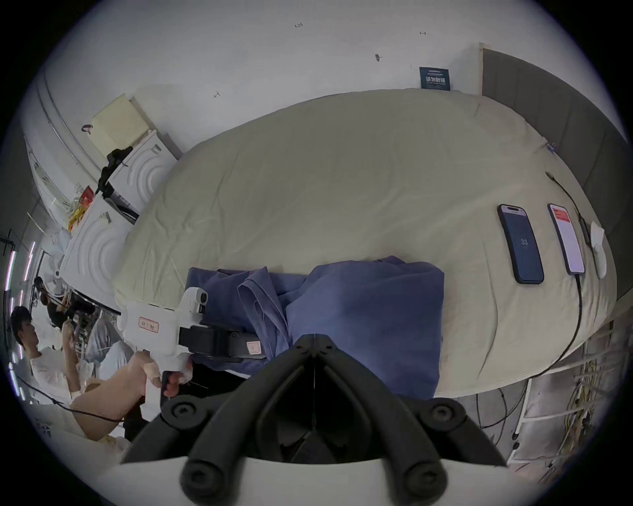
the depth at pixel (462, 137)? Use mm.
=> 326
quick q: pixel (305, 96) under 610 mm from the cam? Reply YES or NO.
=> NO
Depth estimate for pixel (329, 249), please. Use mm.
=> 296
Tell me the distance from the viewpoint to pixel (310, 246). Use mm.
=> 310
Check if pixel (225, 226) is closer to camera than pixel (416, 198). Reply YES or NO.
=> NO
Quick sanity check: pixel (302, 144) more than 200 mm out from the camera? Reply YES or NO.
=> YES
